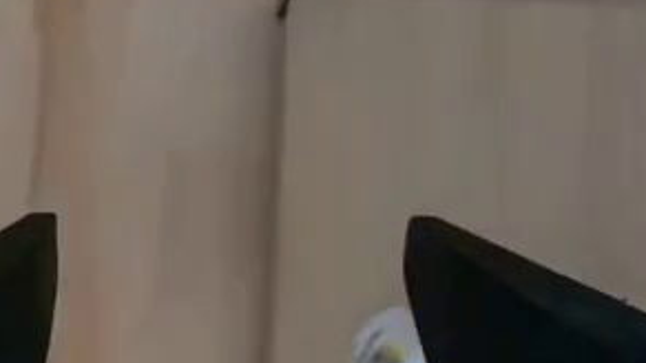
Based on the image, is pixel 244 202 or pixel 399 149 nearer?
pixel 399 149

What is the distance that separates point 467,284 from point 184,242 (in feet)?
0.86

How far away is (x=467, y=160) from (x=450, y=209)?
2.2cm

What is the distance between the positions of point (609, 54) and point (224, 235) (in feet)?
0.61

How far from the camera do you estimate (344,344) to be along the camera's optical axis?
31.3cm

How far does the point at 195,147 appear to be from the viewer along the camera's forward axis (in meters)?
0.34

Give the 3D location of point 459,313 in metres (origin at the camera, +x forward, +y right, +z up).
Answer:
(0.098, 0.017, -0.017)

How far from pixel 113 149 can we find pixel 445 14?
0.16 metres

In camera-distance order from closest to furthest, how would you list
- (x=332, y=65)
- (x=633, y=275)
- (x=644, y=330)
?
(x=644, y=330) → (x=332, y=65) → (x=633, y=275)

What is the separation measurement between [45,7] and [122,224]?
114 mm

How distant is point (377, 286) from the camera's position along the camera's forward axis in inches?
12.39

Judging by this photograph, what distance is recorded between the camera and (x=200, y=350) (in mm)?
347

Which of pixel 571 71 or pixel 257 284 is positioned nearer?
pixel 571 71

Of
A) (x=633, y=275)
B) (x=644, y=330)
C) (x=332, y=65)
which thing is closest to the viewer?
(x=644, y=330)

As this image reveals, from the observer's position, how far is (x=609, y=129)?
1.080ft

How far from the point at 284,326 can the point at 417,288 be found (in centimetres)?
20.5

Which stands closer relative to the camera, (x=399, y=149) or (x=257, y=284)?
(x=399, y=149)

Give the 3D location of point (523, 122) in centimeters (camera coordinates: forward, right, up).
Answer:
(32.3, 8.2, 2.5)

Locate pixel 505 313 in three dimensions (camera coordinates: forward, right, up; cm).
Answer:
(8.9, 2.0, -1.5)

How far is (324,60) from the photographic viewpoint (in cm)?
30.9

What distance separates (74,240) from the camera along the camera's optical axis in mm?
336

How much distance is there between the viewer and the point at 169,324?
345mm

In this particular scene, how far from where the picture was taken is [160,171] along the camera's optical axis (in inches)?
13.48
